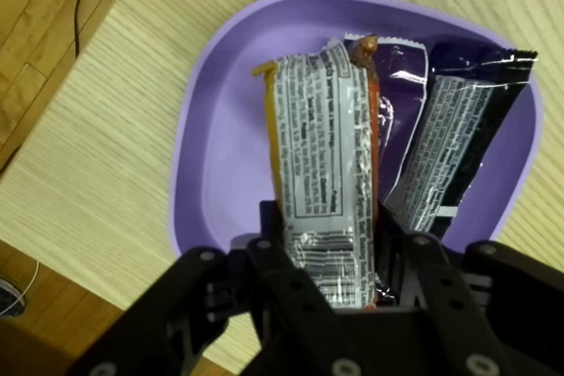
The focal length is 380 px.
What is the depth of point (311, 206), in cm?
14.9
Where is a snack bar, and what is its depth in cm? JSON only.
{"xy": [323, 151], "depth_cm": 14.3}
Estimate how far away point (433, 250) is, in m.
0.12
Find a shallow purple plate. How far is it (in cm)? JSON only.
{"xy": [190, 156], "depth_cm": 20.5}
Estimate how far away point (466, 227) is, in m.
0.23
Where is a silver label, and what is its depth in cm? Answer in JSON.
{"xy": [451, 140], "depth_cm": 19.0}
